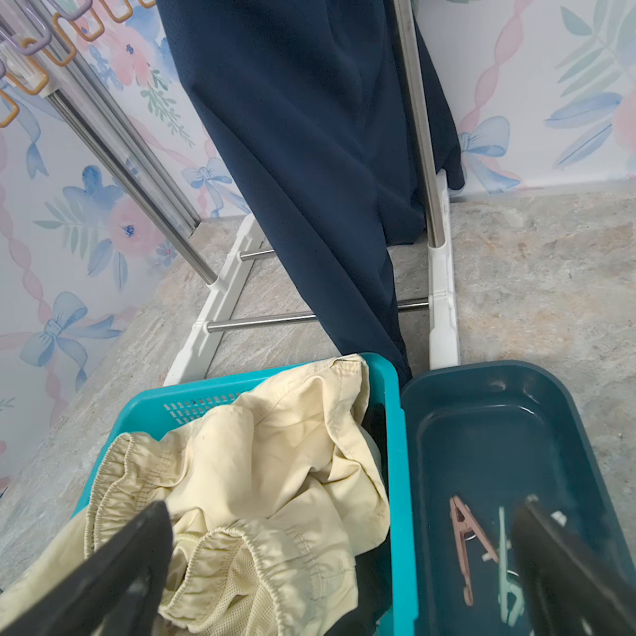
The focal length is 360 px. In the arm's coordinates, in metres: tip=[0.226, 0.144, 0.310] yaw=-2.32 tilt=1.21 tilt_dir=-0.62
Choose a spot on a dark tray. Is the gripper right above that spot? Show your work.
Dark tray: pixel (497, 438)
Where the gripper would land: (464, 615)
Error right in the picture ≈ 0.062 m
Error up in the picture ≈ 0.136 m
Picture right, in the arm's axes = (cos(yaw), sin(yaw)) = (cos(-2.32), sin(-2.32)) = (-0.681, -0.732)
Picture up, in the arm's axes = (-sin(yaw), cos(yaw)) = (0.732, -0.681)
Move = error right * picture right + error up * picture up = 0.062 * (-0.681, -0.732) + 0.136 * (0.732, -0.681) = (0.057, -0.138) m
New position = tip + move = (0.226, 0.144) + (0.057, -0.138) = (0.283, 0.006) m
Length of the move = sqrt(0.057^2 + (-0.138)^2) = 0.149 m
Lined up (within 0.02 m)? 0.149 >= 0.02, so no
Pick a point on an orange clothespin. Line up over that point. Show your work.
Orange clothespin: pixel (465, 524)
Where the gripper would land: (464, 615)
Error right in the picture ≈ 0.014 m
Error up in the picture ≈ 0.062 m
Picture right, in the arm's axes = (cos(yaw), sin(yaw)) = (cos(-2.32), sin(-2.32)) = (-0.681, -0.732)
Picture up, in the arm's axes = (-sin(yaw), cos(yaw)) = (0.732, -0.681)
Move = error right * picture right + error up * picture up = 0.014 * (-0.681, -0.732) + 0.062 * (0.732, -0.681) = (0.036, -0.052) m
New position = tip + move = (0.226, 0.144) + (0.036, -0.052) = (0.262, 0.092) m
Length of the move = sqrt(0.036^2 + (-0.052)^2) = 0.063 m
Lined up before the move (within 0.02 m)? 0.063 >= 0.02, so no
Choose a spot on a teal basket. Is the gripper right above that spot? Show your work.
Teal basket: pixel (161, 409)
Where the gripper would land: (464, 615)
Error right in the picture ≈ -0.324 m
Error up in the picture ≈ 0.191 m
Picture right, in the arm's axes = (cos(yaw), sin(yaw)) = (cos(-2.32), sin(-2.32)) = (-0.681, -0.732)
Picture up, in the arm's axes = (-sin(yaw), cos(yaw)) = (0.732, -0.681)
Move = error right * picture right + error up * picture up = -0.324 * (-0.681, -0.732) + 0.191 * (0.732, -0.681) = (0.360, 0.107) m
New position = tip + move = (0.226, 0.144) + (0.360, 0.107) = (0.586, 0.251) m
Length of the move = sqrt(0.360^2 + 0.107^2) = 0.376 m
Lined up (within 0.02 m)? 0.376 >= 0.02, so no
